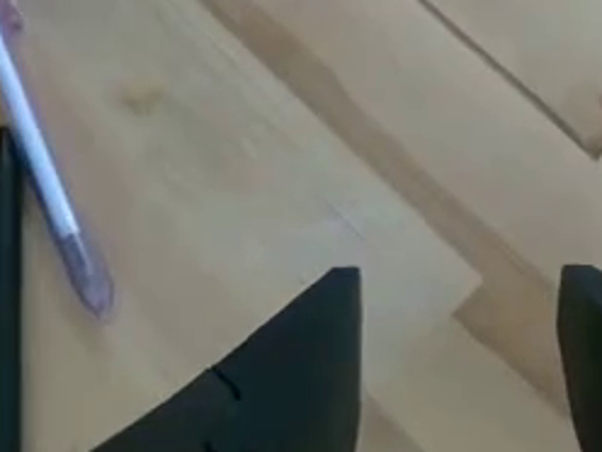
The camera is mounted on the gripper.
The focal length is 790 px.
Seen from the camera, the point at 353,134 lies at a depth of 22.7 cm.
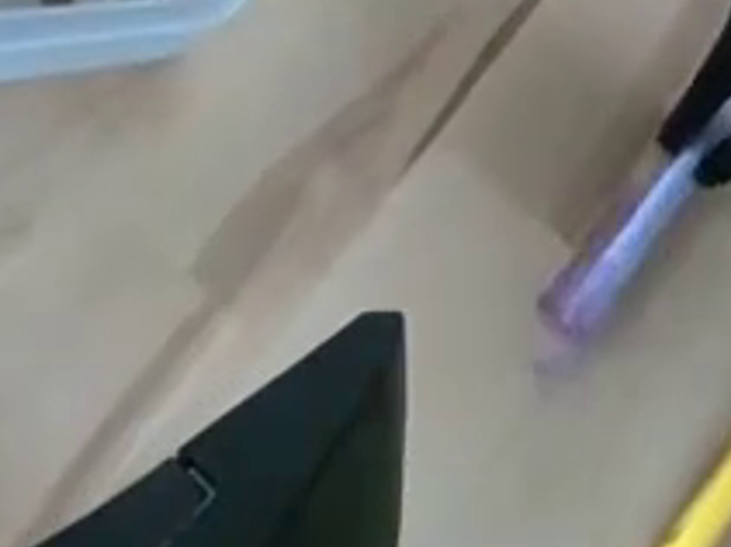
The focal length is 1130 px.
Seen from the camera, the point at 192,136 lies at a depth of 23.5 cm.
